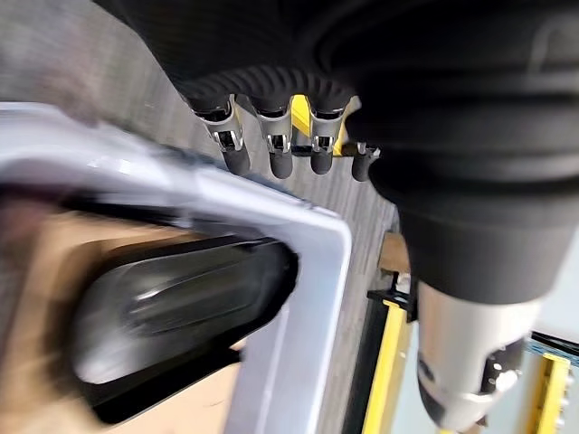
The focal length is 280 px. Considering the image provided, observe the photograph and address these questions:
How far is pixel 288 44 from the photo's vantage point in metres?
0.063

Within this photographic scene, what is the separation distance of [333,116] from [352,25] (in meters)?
0.093

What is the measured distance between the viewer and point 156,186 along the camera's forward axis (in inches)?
7.17

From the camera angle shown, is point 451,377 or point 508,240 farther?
point 451,377

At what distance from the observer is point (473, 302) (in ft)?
0.200

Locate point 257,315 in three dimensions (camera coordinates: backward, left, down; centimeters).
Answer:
(-35.2, 4.8, 10.2)

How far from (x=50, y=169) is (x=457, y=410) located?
0.198m

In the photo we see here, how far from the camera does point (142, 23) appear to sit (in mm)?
67

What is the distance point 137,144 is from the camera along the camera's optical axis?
0.560 ft

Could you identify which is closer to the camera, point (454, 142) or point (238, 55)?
point (454, 142)

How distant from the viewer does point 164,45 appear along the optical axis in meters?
0.073

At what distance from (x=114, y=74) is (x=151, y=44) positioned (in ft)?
2.014

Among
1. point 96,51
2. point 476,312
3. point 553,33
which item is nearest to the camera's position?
point 553,33

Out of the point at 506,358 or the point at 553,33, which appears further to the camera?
the point at 506,358

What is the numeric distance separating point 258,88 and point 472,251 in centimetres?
7.3

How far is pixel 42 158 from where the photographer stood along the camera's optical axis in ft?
0.433

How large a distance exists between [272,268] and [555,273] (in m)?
0.311

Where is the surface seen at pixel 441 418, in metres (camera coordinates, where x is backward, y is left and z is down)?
(-0.082, -0.042, 0.054)

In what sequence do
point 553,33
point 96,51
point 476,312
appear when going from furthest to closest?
1. point 96,51
2. point 476,312
3. point 553,33

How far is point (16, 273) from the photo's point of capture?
0.175 meters

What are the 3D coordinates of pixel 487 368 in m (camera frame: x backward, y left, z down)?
(-0.068, -0.046, 0.032)

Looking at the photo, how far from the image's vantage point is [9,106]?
4.94 inches

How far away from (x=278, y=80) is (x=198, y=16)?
25 mm
